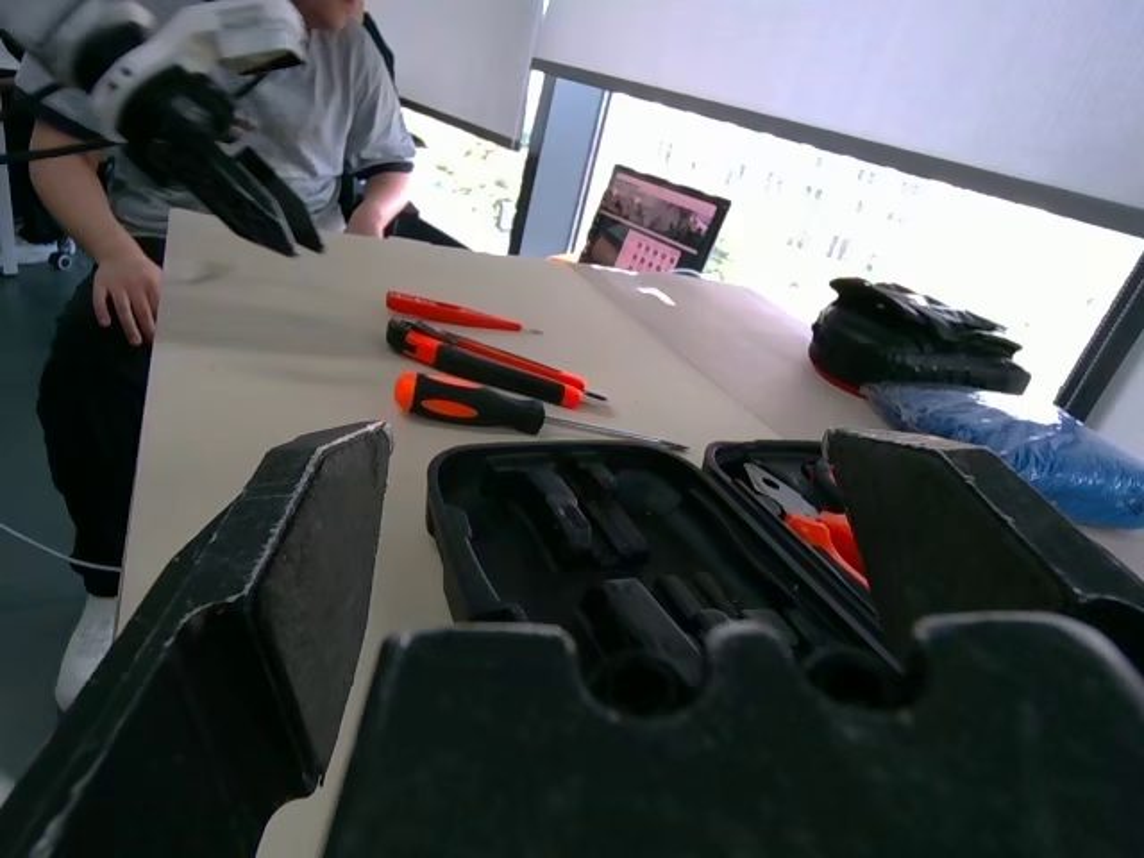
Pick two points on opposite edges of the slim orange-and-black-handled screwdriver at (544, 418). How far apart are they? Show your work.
Real size ≈ 19.3 cm
Opposite edges: (395, 389), (686, 447)
Apparent size = √((686 - 395)² + (447 - 389)²) = 297 px
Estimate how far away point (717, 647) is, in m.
0.051
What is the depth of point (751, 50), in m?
1.110
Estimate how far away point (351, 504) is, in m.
0.083
